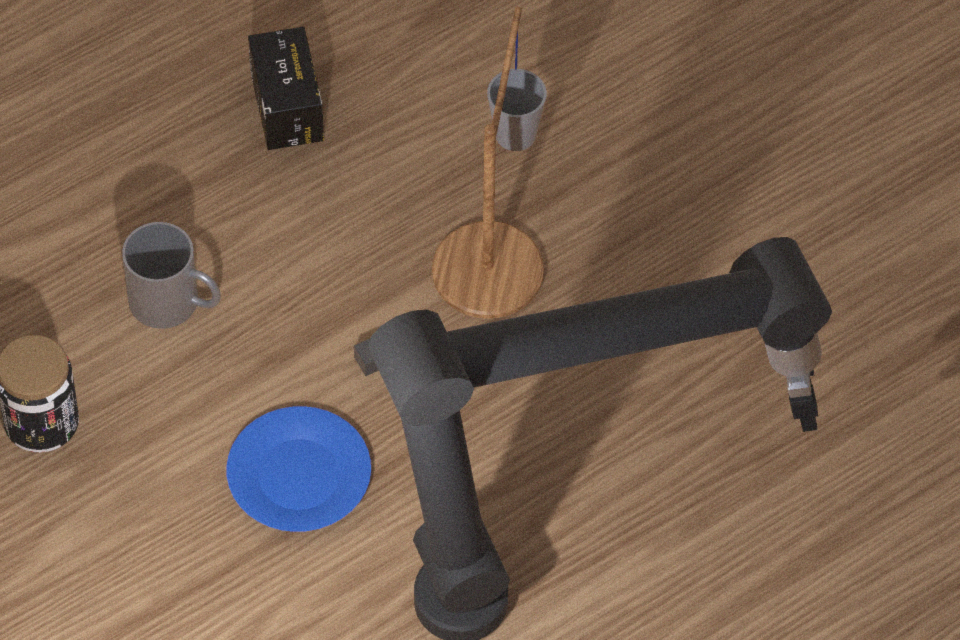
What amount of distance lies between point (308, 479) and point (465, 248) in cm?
36.1

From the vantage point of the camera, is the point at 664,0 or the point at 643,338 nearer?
the point at 643,338

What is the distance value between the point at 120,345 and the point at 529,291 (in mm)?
487

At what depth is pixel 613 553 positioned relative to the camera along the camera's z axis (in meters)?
4.622

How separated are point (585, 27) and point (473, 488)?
878mm

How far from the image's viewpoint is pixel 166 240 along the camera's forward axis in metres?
4.761

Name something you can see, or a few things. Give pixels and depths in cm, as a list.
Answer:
- cup (518, 108): 479.4 cm
- mug (163, 276): 481.2 cm

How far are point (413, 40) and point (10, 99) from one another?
0.501 meters

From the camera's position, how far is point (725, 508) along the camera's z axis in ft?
15.271

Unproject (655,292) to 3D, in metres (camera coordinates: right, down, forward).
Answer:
(0.184, -0.029, 4.245)

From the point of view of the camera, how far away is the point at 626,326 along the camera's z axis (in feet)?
13.794

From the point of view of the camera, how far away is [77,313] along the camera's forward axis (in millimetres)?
4789

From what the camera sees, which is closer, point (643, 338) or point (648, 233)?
point (643, 338)

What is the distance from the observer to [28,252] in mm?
4834

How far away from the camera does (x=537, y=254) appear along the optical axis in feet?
15.817

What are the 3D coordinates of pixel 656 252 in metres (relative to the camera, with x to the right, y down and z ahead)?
(0.211, -0.081, 4.840)

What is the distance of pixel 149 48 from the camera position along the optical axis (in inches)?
196.62
